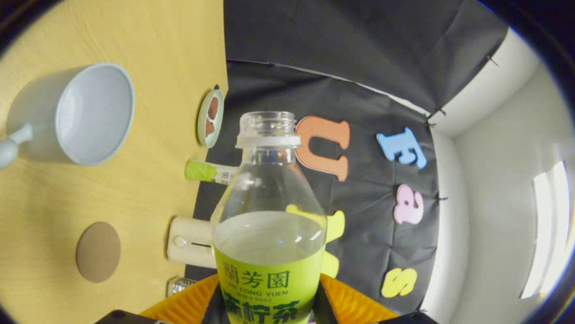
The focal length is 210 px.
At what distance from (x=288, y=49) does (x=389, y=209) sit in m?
1.021

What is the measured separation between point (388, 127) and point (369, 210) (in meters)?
0.568

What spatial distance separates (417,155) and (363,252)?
0.736m

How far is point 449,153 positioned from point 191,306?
1829 millimetres

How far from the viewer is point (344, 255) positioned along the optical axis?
81.3 cm

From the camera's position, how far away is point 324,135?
97.4 centimetres

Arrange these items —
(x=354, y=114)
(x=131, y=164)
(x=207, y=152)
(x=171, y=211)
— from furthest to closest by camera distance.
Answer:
(x=354, y=114) > (x=207, y=152) > (x=171, y=211) > (x=131, y=164)

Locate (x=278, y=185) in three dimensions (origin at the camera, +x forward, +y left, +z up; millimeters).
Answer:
(100, 4, -13)

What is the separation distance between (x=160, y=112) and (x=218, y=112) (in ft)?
1.186

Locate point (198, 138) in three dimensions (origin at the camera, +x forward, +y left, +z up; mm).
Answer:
(583, 260, 87)

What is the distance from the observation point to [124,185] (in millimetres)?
251

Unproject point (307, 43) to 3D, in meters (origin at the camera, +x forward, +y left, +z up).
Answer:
(0.852, -0.105, 0.660)

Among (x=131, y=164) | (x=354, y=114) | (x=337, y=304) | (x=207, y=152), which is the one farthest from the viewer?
(x=354, y=114)

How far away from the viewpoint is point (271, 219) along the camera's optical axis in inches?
3.61

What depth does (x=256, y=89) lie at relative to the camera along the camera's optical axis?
37.60 inches

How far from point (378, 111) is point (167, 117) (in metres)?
1.102

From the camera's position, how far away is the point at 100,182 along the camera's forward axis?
18.8cm

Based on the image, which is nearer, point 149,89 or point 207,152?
point 149,89

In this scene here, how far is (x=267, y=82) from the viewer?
38.70 inches

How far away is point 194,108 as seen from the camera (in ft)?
1.754

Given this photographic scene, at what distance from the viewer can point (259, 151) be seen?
0.342ft
